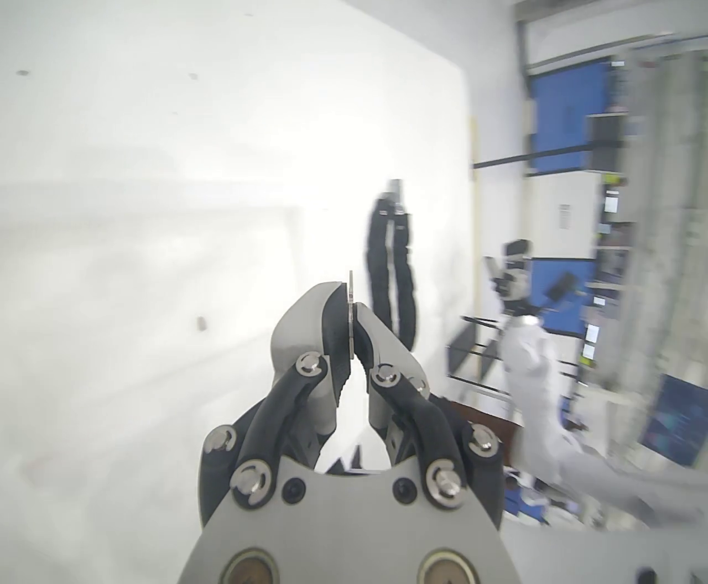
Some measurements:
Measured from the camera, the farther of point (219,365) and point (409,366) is point (219,365).
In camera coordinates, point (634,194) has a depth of 314.5 cm.
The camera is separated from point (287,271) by 28.3 cm.
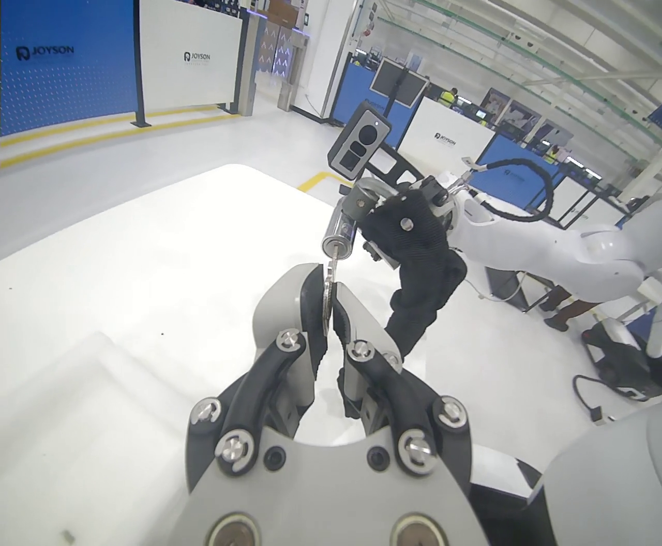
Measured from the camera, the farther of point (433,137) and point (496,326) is point (433,137).
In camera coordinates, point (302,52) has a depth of 351.0 cm.
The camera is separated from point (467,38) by 347.0 cm.
